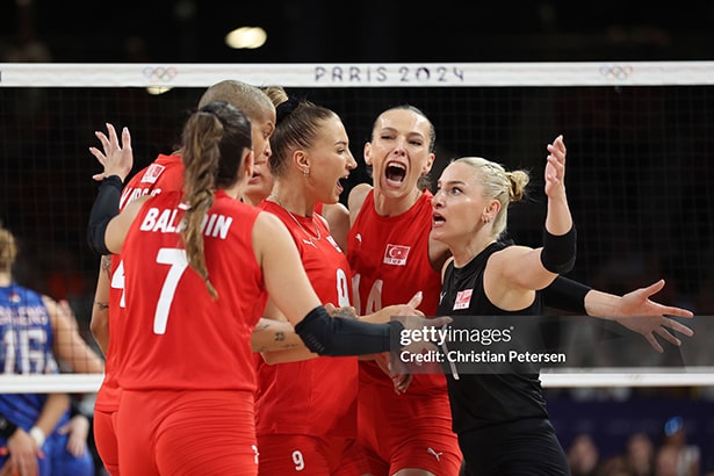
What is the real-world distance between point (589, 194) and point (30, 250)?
648 centimetres

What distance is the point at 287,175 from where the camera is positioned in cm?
1060

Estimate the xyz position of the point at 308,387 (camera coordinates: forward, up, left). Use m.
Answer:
(10.09, -0.70, 0.23)

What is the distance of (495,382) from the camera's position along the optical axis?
31.2ft

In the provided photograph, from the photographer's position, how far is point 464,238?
10297mm

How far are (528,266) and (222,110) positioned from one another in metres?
1.76

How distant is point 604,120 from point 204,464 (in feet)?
62.7

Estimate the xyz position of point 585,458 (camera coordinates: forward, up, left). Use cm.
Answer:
(1866, -190, -198)

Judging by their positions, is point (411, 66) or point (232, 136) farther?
point (411, 66)

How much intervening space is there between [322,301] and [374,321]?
760 mm

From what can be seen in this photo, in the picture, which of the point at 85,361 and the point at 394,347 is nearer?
the point at 394,347

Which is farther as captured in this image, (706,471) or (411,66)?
(706,471)

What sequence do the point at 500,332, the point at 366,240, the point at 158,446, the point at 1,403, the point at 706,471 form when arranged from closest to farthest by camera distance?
the point at 158,446
the point at 500,332
the point at 366,240
the point at 1,403
the point at 706,471

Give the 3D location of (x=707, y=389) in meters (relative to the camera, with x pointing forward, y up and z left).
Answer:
(20.67, -1.45, -3.36)

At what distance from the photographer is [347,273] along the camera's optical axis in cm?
1050

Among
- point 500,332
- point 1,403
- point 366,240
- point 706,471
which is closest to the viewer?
point 500,332

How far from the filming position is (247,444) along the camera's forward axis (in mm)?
7668

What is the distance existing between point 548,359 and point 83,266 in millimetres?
12557

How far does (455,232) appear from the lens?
10.2 m

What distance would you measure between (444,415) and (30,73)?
3793mm

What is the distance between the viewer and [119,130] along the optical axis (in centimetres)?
2116

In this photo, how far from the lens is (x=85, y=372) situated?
53.4ft

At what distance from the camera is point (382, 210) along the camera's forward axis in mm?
11656
